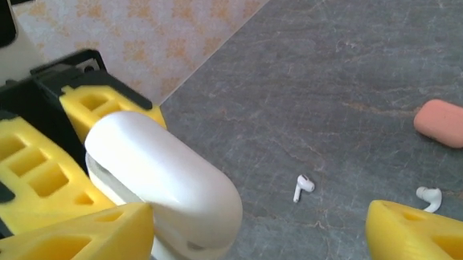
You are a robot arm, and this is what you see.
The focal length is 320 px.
The pink case located at (443, 121) sits toward which compass direction, west or east, if this photo was taken with the camera level and looking south?
1: east 2: west
Answer: 2
Which half of a non-mirrored copy of this photo contains the white earbud located at (432, 196), left or right?
1: right 2: left
Answer: 1
